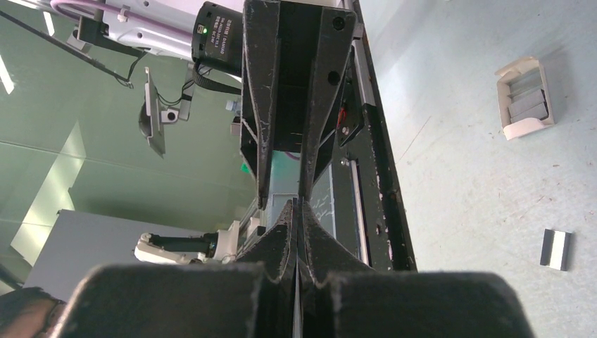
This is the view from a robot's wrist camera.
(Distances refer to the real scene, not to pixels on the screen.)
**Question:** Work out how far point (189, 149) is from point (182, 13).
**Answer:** 144.2 cm

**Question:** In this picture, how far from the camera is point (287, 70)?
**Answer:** 20.3 cm

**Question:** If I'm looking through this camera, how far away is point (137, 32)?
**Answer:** 33.5 cm

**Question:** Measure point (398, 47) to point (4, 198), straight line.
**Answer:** 235.0 cm

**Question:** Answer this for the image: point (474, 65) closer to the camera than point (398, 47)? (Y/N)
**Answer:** Y

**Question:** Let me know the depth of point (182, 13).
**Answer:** 32.9 cm

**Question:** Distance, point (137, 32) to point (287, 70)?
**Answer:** 23.4 cm

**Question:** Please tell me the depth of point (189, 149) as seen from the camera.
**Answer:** 168.3 cm

